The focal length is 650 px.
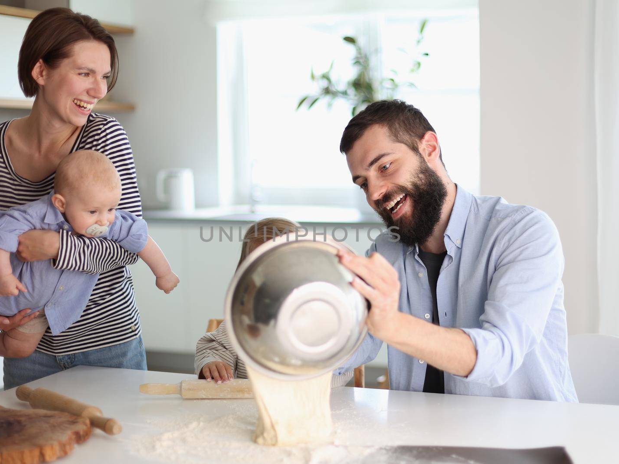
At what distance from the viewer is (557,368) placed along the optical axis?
1.38 m

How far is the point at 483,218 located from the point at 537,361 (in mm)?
333

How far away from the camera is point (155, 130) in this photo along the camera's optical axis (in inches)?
153

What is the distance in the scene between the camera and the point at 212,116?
3.74 metres

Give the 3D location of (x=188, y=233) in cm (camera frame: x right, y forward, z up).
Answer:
(-64, 338, -1)

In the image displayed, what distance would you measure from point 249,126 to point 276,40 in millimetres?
530

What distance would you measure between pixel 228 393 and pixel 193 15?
294 centimetres

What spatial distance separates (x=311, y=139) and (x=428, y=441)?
2921mm

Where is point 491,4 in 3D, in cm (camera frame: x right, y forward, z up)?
(73, 260, 91)

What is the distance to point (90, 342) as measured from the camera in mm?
1517

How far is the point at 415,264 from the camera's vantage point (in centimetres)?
153

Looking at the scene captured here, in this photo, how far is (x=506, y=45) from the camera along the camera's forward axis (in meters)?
2.60

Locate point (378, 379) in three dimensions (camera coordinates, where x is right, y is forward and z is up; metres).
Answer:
(0.26, 2.48, -0.57)

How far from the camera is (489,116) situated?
2661 mm

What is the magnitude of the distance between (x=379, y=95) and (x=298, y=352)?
2.65 m

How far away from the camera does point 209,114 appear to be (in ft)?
12.3

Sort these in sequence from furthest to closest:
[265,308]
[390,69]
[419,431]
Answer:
1. [390,69]
2. [419,431]
3. [265,308]

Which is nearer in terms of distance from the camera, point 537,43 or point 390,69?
point 537,43

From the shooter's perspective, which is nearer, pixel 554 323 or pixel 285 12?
pixel 554 323

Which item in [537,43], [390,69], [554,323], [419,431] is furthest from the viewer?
[390,69]

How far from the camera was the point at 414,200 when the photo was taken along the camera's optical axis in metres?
1.47

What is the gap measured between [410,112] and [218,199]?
2414 mm

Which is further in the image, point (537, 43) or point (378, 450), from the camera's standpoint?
point (537, 43)
